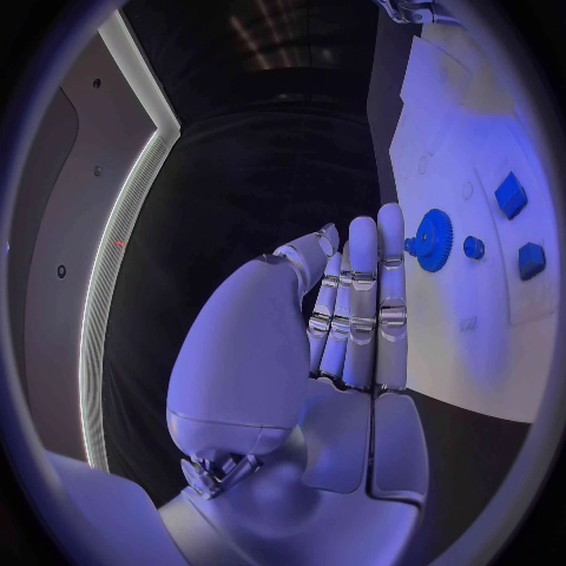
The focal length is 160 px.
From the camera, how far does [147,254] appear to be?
0.814m

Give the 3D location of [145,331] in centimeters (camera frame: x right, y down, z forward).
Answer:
(-83.8, 24.7, 71.4)

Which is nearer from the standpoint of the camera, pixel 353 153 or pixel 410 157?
pixel 410 157

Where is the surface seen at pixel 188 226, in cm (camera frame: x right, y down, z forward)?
(-56.0, -24.8, 79.6)

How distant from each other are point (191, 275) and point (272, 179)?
582mm

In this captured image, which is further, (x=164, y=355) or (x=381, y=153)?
(x=164, y=355)

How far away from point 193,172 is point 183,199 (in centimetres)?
17.5

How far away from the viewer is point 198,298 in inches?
28.05

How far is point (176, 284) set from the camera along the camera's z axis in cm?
74.3

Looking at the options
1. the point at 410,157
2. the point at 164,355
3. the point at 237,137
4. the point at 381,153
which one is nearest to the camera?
the point at 410,157

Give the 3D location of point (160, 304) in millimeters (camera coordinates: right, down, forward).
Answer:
(-705, 110, 734)

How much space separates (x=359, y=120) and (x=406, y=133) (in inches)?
36.19

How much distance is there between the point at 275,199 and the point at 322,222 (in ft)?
0.815

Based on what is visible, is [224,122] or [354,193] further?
[224,122]

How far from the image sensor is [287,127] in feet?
2.714

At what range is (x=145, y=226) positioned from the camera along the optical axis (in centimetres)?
86.4

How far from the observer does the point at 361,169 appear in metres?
0.718

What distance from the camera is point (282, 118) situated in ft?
2.793

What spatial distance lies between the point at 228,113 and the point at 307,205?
0.991 metres

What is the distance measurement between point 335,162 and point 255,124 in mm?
598

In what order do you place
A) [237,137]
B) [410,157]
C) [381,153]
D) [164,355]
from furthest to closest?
[237,137], [164,355], [381,153], [410,157]

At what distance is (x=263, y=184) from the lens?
2.527 feet

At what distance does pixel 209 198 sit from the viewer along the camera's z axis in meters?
0.807
